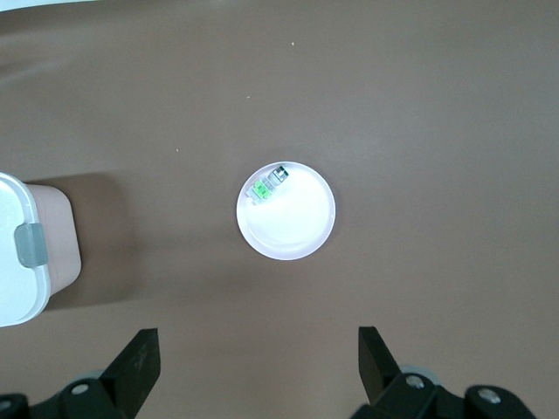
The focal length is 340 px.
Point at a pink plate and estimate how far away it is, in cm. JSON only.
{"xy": [293, 227], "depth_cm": 64.6}
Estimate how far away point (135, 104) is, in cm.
63.9
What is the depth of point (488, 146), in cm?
63.2
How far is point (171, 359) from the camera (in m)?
0.68
